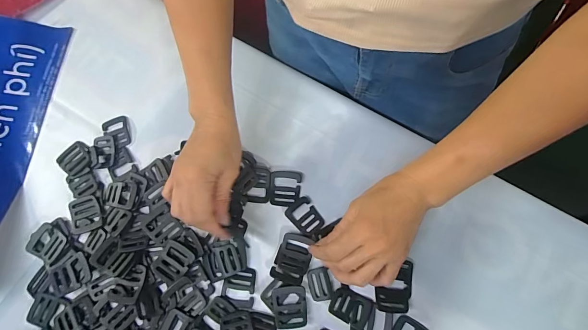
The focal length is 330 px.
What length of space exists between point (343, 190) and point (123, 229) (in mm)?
268

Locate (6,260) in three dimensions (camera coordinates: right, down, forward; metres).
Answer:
(-0.342, 0.114, 0.394)

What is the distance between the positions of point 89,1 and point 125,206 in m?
0.333

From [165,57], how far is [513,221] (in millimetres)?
504

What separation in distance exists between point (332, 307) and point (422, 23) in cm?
30.3

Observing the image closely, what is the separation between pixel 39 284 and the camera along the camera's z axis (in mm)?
379

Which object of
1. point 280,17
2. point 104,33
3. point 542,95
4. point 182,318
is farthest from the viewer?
point 104,33

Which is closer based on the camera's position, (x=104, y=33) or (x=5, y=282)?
(x=5, y=282)

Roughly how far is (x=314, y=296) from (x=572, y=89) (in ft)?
0.980

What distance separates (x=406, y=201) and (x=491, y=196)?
0.162m

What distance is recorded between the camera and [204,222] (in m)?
0.329

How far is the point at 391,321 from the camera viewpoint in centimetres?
35.5

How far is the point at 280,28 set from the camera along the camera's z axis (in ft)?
1.392

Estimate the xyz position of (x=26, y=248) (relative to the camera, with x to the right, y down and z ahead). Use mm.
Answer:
(-311, 97, 384)

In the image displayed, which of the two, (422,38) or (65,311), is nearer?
(422,38)

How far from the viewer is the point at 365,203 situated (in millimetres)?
323

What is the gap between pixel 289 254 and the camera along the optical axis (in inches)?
15.10

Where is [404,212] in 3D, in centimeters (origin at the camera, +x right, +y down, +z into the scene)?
(10.4, 4.5, 31.0)

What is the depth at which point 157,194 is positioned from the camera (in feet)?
1.331

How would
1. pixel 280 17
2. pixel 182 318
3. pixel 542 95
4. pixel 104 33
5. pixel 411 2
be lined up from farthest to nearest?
pixel 104 33 → pixel 280 17 → pixel 182 318 → pixel 411 2 → pixel 542 95

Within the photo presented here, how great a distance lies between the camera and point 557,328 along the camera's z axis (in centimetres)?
35.5

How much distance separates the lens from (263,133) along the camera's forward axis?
1.420ft

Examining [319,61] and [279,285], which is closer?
[279,285]
